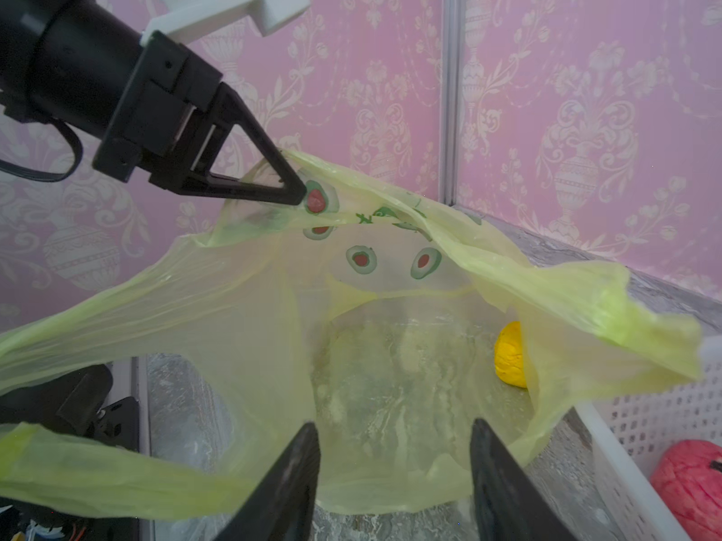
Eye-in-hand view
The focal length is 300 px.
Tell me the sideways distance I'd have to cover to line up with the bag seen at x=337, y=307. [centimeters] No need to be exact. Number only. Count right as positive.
-8
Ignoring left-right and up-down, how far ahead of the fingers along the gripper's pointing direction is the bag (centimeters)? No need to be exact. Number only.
33
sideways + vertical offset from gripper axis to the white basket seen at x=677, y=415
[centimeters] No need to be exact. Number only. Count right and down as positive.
(+26, +16)
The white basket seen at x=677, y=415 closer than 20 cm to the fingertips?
Nope
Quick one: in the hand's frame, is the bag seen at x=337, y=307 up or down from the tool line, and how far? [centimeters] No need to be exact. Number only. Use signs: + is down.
+18
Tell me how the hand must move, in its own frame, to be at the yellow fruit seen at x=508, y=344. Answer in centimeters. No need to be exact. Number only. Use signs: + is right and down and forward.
(+13, +14, +20)
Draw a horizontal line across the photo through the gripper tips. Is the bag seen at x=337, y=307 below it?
Nope
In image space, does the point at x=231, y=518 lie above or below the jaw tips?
Below
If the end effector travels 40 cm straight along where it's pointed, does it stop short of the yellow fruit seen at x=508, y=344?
Nope
